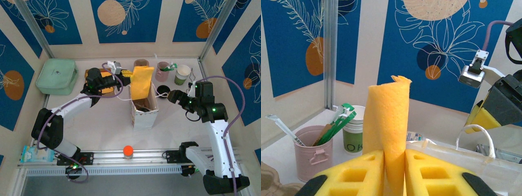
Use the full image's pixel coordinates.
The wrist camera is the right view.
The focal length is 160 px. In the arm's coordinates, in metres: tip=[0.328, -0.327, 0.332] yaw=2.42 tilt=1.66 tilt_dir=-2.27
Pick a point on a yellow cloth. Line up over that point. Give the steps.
Yellow cloth: pixel (387, 118)
Where the gripper would land: (394, 157)
Gap right in the picture ≈ -0.007 m
Gap up in the picture ≈ -0.001 m
Picture right, in the arm's axes = (cos(yaw), sin(yaw)) = (cos(2.42), sin(2.42)) = (-0.751, 0.661)
Picture up, in the arm's axes = (-sin(yaw), cos(yaw)) = (-0.661, -0.751)
Move = gap right × picture right + gap up × picture up = -0.007 × (-0.751, 0.661) + (-0.001) × (-0.661, -0.751) = (0.006, -0.004) m
Target = tip + move = (0.328, -0.327) + (0.006, -0.004) = (0.334, -0.331) m
Length of the move = √(0.006² + (-0.004)²) = 0.007 m
Lined up already (within 0.02 m)? 0.007 < 0.02, so yes
